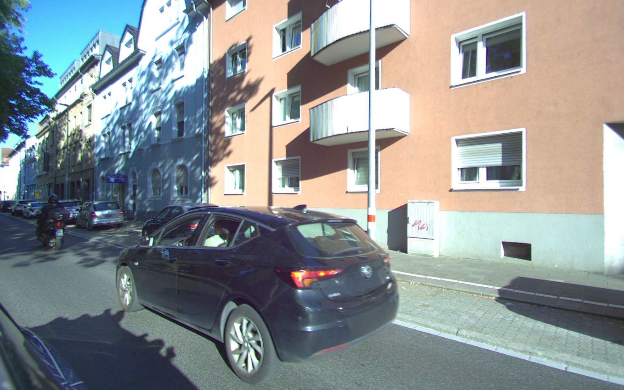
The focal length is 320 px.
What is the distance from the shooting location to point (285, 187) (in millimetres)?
12949

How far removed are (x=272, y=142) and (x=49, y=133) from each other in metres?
45.5

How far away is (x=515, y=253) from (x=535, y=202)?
3.97ft

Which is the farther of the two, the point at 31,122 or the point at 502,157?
the point at 31,122

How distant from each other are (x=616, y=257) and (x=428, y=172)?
412cm

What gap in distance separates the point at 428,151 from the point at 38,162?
61.2 meters

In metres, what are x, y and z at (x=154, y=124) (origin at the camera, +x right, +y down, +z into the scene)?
(-10.06, -4.48, 21.45)

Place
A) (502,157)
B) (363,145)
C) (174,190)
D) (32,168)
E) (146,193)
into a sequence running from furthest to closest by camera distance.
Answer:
(32,168) > (146,193) > (174,190) > (363,145) > (502,157)

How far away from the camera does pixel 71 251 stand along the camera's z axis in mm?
9786

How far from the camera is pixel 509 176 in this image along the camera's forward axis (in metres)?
7.93

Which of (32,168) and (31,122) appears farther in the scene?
(32,168)

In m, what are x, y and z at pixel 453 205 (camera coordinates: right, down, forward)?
(3.78, 0.28, 8.37)

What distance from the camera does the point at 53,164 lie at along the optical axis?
139ft

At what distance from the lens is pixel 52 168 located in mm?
42462

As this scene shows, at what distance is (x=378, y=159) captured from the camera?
34.2ft

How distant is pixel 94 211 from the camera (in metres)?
16.6

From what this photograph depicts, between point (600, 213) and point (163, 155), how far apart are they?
2020 cm

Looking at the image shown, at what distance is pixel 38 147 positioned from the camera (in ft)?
168

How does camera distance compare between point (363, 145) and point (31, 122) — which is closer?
point (363, 145)

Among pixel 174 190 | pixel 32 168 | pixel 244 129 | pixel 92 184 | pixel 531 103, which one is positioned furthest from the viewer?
pixel 32 168

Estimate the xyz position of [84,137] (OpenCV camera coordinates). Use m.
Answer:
(-22.06, -5.38, 32.08)

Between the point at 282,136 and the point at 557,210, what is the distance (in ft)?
29.4

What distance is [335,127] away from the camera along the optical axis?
948cm
